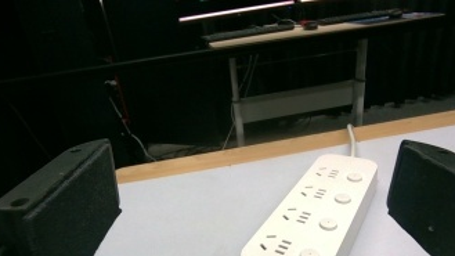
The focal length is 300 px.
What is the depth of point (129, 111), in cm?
201.9
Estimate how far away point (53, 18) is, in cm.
119.5
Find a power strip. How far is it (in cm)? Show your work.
Location: (314, 229)
Endpoints: (283, 201), (347, 254)
Size in the image = sqrt((347 - 283)**2 + (254 - 201)**2) = 83 px
Physical size ~ 7.5 cm
Distance from the camera = focal length * physical size / size in the image = 300 * 7.5 / 83 = 27.1 cm
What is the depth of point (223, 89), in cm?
200.8
